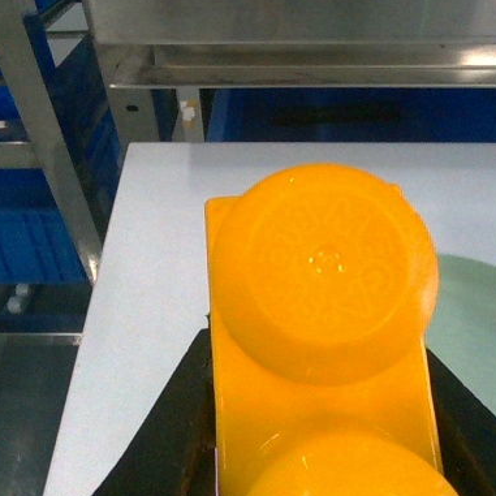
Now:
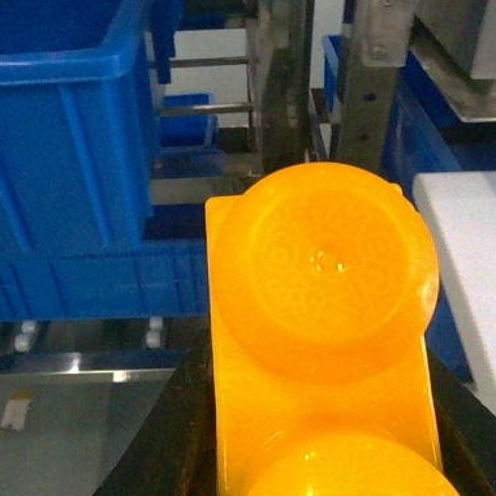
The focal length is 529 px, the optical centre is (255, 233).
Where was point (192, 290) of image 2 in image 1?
[52, 259]
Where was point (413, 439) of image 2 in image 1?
on the gripper
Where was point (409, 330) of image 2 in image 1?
on the gripper
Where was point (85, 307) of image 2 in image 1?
out of view
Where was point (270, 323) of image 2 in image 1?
moved
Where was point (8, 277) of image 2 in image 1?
out of view
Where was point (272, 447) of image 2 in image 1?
moved
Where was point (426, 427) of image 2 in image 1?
on the gripper
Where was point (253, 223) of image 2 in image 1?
moved
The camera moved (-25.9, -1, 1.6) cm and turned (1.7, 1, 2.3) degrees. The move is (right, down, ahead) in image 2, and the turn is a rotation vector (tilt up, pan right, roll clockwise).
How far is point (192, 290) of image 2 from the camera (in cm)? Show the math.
Same point in image 1: (52, 259)
Lens distortion: small
Without the rotation = (52, 259) rotated by (-1.7, -1, -2.3) degrees = (42, 283)
Parallax in x = 42 - 192 = -150 px
Pixels from centre = 42 - 255 = -213 px
Depth = (focal length * move right - pixels from centre * move ahead) / parallax = (529 * (-25.9) - (-213) * 1.6) / (-150) = (-13701.1 - (-340.8)) / (-150) = -13360.3 / (-150) = 89.1 cm
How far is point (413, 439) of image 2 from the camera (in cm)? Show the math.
Same point in image 1: it moves with the camera, so can't triangulate
Estimated depth: about 7.1 cm
